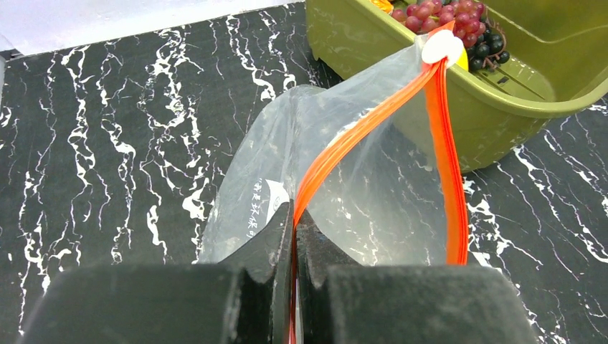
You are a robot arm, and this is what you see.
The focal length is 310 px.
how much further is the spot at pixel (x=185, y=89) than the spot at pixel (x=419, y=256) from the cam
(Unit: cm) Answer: 10.6cm
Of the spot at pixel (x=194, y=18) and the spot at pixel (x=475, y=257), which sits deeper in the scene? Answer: the spot at pixel (x=194, y=18)
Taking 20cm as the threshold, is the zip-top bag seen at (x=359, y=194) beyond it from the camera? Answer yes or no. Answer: yes
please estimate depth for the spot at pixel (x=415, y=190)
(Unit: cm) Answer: 41.3cm
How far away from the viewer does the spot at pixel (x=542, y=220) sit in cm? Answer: 38.4cm
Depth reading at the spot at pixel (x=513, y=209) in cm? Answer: 39.1cm
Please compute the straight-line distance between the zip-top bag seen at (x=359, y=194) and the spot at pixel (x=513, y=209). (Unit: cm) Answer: 19.5cm
